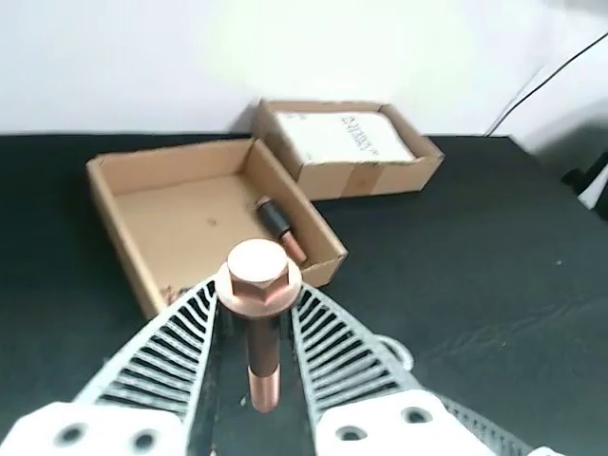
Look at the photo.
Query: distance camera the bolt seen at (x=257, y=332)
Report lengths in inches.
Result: 4.7in
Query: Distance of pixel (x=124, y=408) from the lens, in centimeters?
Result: 7.5cm
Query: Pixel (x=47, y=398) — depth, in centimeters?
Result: 28.6cm
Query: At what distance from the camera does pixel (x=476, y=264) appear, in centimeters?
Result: 53.5cm
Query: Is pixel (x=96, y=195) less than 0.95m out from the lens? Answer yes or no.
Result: Yes
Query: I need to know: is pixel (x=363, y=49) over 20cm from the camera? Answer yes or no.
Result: Yes
